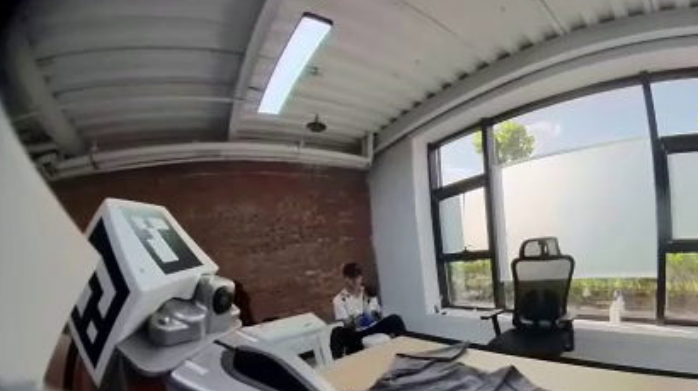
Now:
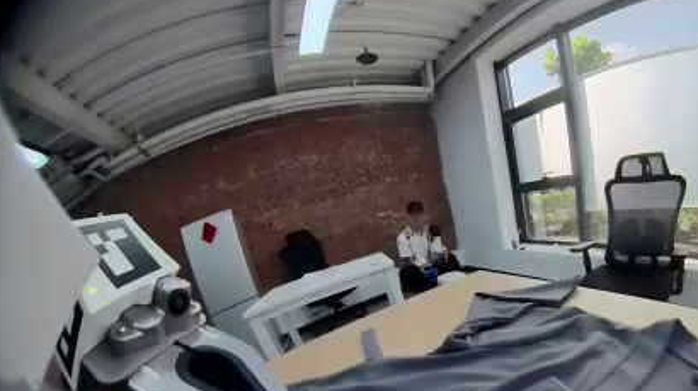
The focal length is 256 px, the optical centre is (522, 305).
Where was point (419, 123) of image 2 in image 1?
[355, 189]
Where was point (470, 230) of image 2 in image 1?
[396, 294]
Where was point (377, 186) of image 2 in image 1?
[308, 244]
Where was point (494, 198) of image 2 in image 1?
[420, 265]
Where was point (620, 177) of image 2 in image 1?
[523, 256]
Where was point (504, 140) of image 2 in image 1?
[431, 214]
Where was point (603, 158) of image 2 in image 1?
[513, 238]
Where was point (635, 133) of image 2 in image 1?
[543, 215]
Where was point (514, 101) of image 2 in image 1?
[443, 180]
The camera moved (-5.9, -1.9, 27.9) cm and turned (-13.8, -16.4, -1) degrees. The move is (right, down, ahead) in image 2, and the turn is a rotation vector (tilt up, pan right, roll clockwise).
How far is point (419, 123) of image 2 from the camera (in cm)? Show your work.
Same point in image 1: (355, 189)
Lens distortion: too large to triangulate
Depth ≈ 288.7 cm
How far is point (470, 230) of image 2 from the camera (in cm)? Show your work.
Same point in image 1: (396, 294)
Lens distortion: small
Corrected for the turn = (396, 294) rotated by (13.8, 16.4, 1) degrees = (476, 232)
Shift in x = 476 - 470 = 6 px, too small to triangulate
Depth ≈ 337.3 cm
